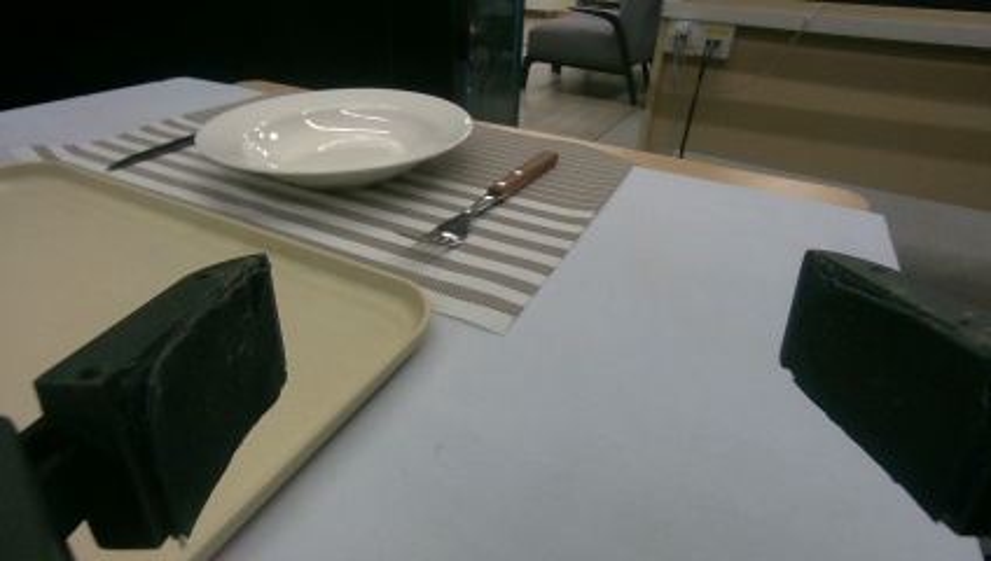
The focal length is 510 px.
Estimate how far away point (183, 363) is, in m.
0.06
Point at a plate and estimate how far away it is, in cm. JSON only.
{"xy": [333, 139], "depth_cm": 45.9}
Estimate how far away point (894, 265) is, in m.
0.32
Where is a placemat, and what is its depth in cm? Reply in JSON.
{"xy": [482, 276], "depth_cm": 29.5}
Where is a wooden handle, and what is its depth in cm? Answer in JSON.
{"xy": [541, 162], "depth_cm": 42.4}
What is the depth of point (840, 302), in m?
0.08
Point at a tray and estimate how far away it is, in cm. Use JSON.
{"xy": [101, 239], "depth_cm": 31.2}
